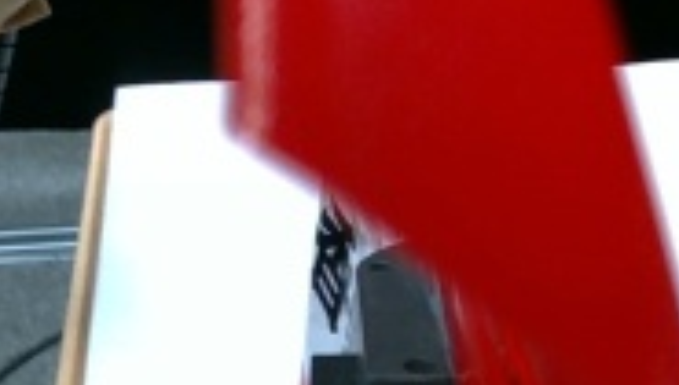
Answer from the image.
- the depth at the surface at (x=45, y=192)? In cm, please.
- In this image, the depth of the surface at (x=45, y=192) is roughly 148.8 centimeters.
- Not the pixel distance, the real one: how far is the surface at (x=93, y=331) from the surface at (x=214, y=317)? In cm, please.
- The surface at (x=214, y=317) lies at a distance from the surface at (x=93, y=331) of about 5.3 centimeters.
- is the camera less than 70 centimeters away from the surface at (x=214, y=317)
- Yes
